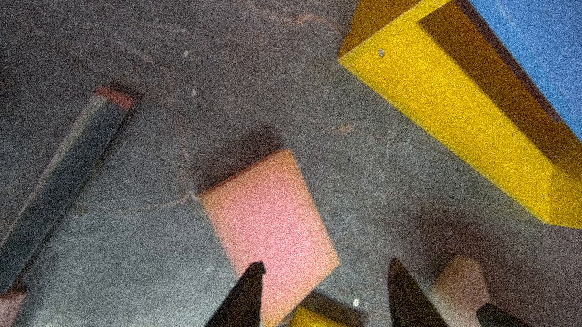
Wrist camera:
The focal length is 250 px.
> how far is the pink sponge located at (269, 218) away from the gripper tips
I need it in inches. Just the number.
3.9
